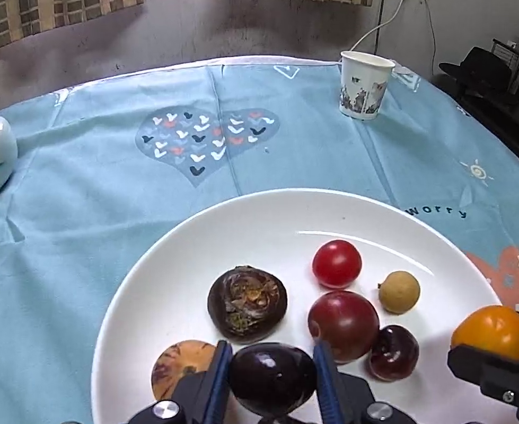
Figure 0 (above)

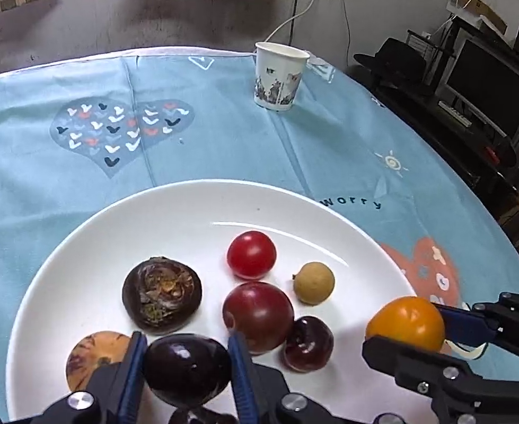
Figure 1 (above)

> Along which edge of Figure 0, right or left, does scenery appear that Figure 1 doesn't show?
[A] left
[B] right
A
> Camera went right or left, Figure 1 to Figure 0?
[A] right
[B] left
B
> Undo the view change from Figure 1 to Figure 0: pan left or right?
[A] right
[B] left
A
